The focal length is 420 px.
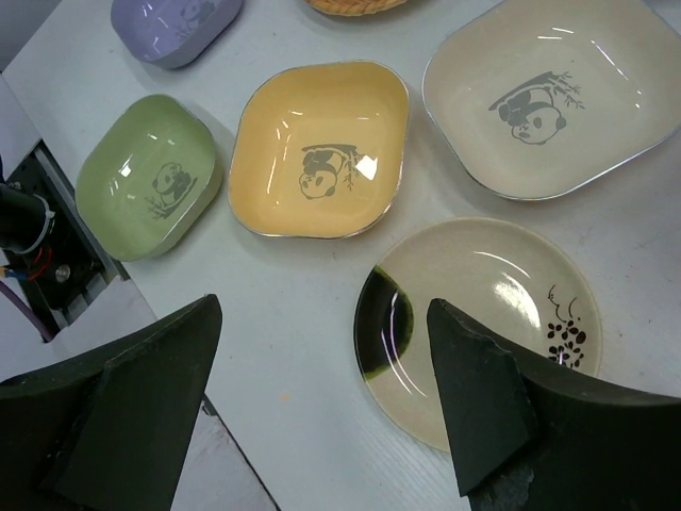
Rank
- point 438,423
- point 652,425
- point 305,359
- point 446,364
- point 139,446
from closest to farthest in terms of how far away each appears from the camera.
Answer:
point 652,425
point 139,446
point 446,364
point 438,423
point 305,359

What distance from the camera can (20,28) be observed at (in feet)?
1.907

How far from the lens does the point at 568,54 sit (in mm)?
296

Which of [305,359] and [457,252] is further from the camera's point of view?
[305,359]

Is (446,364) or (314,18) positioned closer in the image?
(446,364)

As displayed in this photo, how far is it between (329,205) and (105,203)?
0.236m

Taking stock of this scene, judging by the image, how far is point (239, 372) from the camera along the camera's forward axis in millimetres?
333

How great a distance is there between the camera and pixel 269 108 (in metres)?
0.354

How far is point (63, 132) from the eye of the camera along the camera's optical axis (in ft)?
1.597

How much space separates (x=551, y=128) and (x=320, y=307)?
0.210 metres

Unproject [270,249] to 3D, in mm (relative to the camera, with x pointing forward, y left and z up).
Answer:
(348, 58, 10)

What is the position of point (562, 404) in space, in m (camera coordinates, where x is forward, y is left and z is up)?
(0.061, -0.033, -0.021)

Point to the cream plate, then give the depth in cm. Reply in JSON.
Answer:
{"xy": [543, 96], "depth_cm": 29.6}

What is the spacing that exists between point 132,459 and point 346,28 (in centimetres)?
38.4

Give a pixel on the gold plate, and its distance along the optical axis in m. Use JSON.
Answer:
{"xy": [458, 266], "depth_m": 0.289}

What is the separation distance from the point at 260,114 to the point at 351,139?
8.1cm

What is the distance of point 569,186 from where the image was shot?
273mm

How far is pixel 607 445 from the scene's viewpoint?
2.03 inches

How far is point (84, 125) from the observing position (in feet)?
1.559
